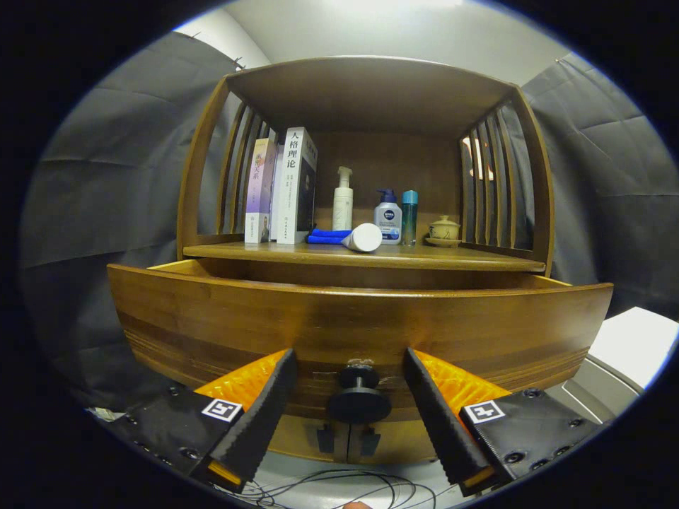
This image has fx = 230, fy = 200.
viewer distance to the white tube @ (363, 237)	28 centimeters
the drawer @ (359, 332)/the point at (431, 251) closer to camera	the drawer @ (359, 332)
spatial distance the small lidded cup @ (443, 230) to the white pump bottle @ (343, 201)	24 centimeters
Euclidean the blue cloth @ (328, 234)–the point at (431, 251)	20 centimeters
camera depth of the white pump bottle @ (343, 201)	49 centimeters
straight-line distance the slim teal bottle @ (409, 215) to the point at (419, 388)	45 centimeters
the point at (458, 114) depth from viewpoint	40 centimeters
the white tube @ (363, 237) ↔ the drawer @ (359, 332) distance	17 centimeters
